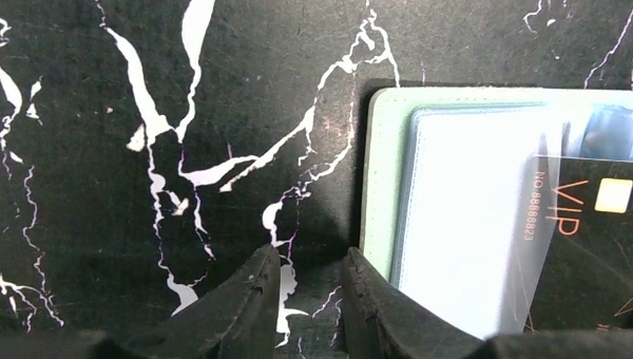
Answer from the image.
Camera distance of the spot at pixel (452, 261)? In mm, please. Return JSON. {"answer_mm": 157}
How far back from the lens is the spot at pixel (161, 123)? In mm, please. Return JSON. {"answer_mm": 126}
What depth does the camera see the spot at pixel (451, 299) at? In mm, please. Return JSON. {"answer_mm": 162}
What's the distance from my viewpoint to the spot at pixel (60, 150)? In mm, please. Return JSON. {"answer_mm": 123}
